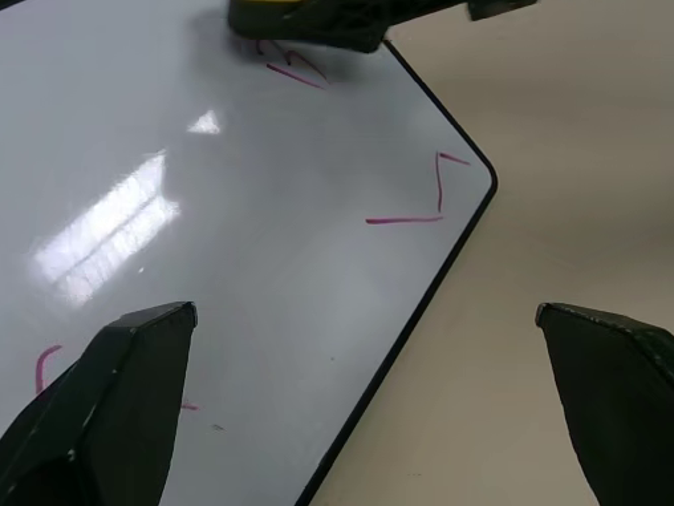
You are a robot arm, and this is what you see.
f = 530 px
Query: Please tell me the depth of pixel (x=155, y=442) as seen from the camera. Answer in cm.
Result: about 7.7 cm
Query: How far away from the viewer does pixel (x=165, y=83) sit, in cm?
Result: about 20.4 cm
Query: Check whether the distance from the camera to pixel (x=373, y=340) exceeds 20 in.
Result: no
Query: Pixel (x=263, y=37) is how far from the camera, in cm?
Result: about 21.2 cm
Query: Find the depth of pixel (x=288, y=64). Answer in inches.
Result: about 9.5 in
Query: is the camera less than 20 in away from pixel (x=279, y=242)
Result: yes
